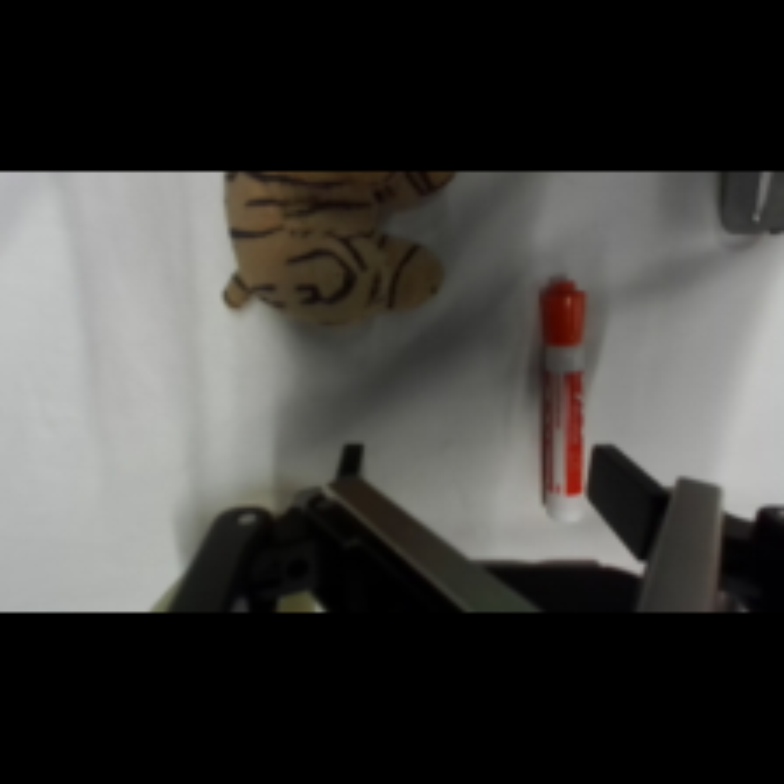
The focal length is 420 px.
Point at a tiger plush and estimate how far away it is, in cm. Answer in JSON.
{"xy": [334, 253], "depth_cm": 13.1}
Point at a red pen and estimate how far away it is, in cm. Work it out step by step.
Location: (561, 404)
Edge pixels: (561, 278), (561, 519)
Apparent size = 519 - 278 = 241 px
Real size: about 12.7 cm
Distance = focal length * real size / apparent size = 420 * 12.7 / 241 = 22.1 cm
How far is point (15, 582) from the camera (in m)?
0.240
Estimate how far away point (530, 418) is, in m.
0.222
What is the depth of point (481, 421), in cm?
22.2
